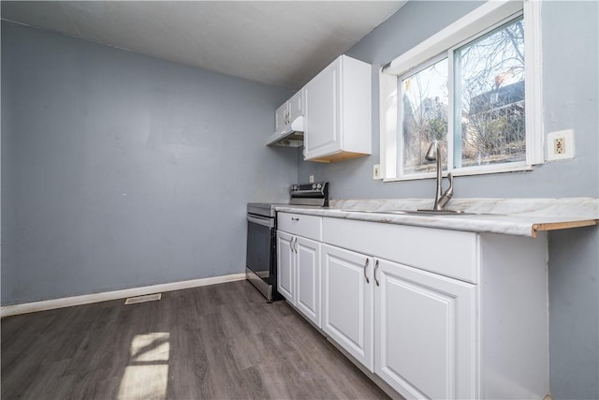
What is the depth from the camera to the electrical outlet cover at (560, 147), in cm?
101.3
